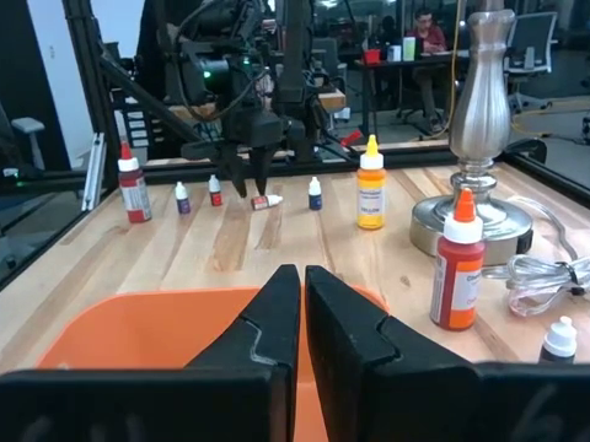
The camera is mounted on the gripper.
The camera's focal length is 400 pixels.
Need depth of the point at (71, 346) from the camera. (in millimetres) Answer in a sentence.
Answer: In camera coordinates, the point at (71, 346) has a depth of 238mm.
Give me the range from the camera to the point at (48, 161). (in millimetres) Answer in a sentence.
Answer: The point at (48, 161) appears at a camera distance of 2332mm.
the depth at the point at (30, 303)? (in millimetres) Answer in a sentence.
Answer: In this image, the depth of the point at (30, 303) is roughly 408mm.
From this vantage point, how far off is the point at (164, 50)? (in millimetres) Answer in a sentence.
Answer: Along the camera's viewing axis, the point at (164, 50) is 486mm out.
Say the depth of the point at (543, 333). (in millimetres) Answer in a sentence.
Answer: Seen from the camera, the point at (543, 333) lies at a depth of 339mm.
